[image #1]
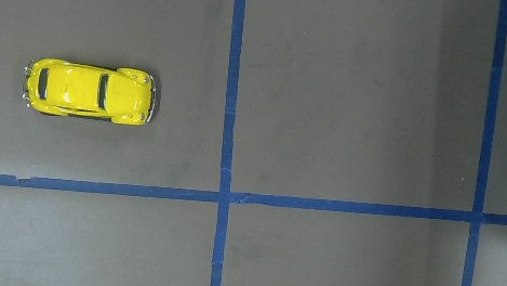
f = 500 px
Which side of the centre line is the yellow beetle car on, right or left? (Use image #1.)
left
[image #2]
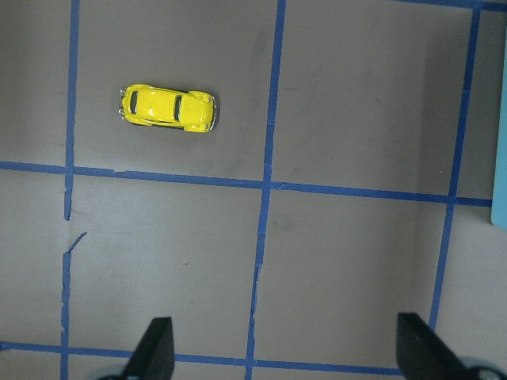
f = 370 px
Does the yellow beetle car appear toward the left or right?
left
